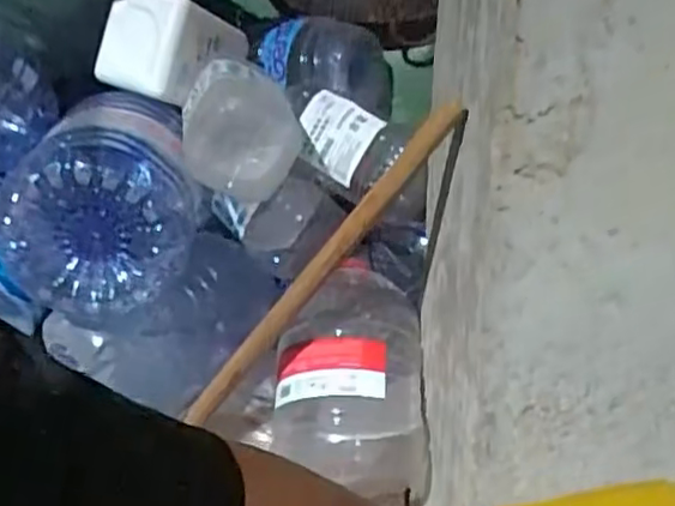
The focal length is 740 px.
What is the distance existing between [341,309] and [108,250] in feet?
1.35

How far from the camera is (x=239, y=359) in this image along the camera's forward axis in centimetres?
113.4

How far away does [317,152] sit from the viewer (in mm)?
1138

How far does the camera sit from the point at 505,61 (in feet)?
2.62

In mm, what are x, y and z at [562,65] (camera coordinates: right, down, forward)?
(237, -197, 763)

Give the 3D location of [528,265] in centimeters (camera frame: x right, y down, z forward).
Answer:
(22.0, 1.5, 84.1)

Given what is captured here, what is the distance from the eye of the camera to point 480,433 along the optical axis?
3.049 feet

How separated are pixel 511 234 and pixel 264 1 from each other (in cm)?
95.4

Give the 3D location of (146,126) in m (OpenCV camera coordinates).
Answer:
(-0.274, -0.182, 1.082)

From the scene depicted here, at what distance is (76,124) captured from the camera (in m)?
1.02

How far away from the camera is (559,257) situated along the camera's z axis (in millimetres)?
856

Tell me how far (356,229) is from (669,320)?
41.8 cm

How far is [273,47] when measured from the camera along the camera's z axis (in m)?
1.34

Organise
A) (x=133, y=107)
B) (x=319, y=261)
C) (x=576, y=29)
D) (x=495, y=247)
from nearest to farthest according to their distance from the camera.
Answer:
(x=576, y=29) < (x=495, y=247) < (x=319, y=261) < (x=133, y=107)

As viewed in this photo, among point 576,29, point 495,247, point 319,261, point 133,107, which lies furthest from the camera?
point 133,107

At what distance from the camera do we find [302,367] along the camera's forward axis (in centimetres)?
113.7

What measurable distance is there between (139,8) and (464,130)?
0.53 metres

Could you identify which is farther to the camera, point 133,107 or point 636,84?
point 133,107

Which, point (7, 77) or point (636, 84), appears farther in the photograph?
point (7, 77)

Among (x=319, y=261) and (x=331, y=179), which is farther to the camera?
(x=331, y=179)

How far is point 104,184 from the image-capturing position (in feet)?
2.95

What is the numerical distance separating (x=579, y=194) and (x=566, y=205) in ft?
0.06

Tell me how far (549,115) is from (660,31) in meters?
0.15
